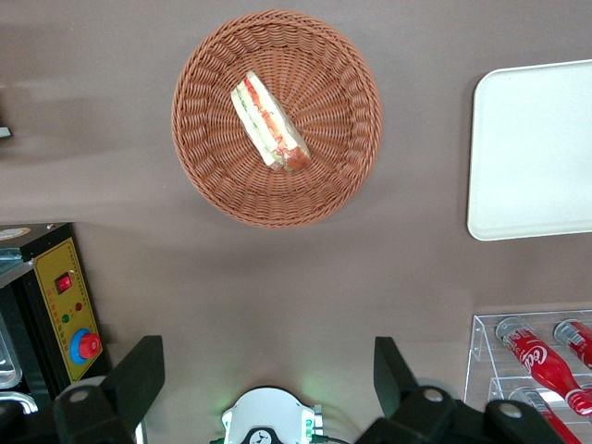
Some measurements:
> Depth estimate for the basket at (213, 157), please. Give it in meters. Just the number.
0.554
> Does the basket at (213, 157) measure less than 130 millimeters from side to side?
No
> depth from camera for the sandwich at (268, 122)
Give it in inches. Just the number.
17.7
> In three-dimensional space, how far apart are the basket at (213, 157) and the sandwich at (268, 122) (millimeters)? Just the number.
142
